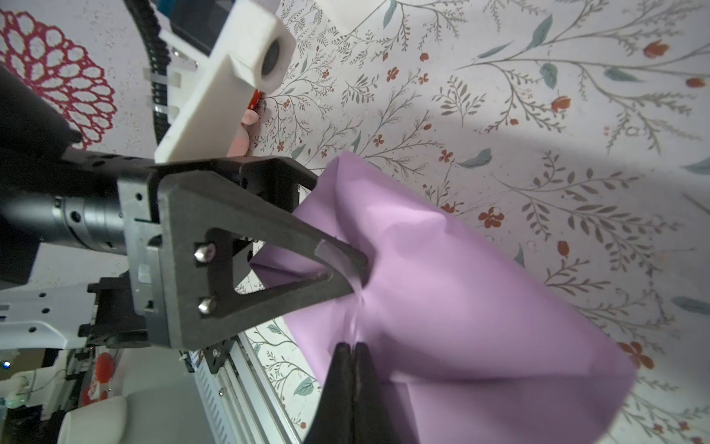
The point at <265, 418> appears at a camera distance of 30.2 centimetres.
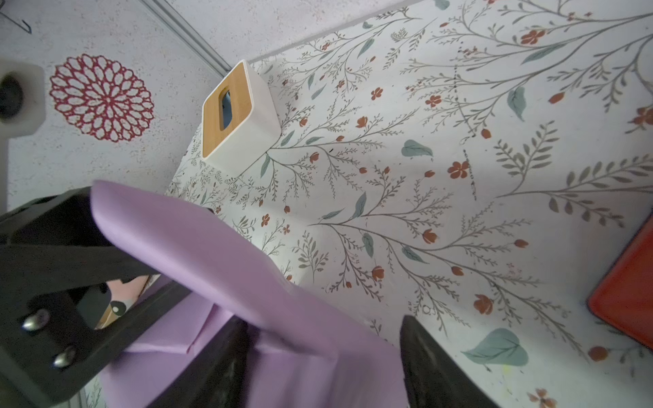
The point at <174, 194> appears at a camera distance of 52.6 centimetres.
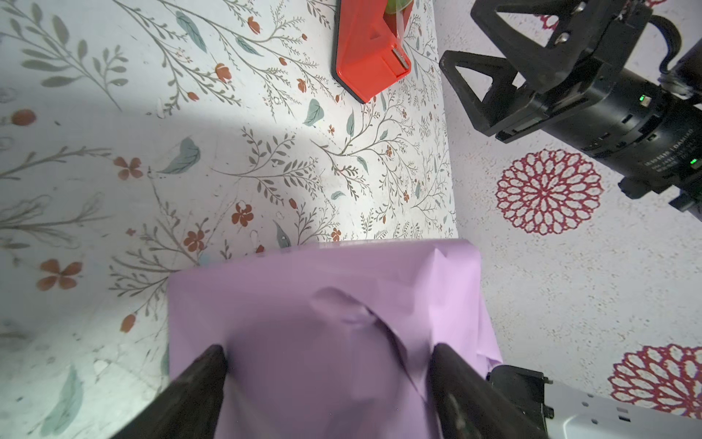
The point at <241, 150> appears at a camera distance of 17.4 centimetres.
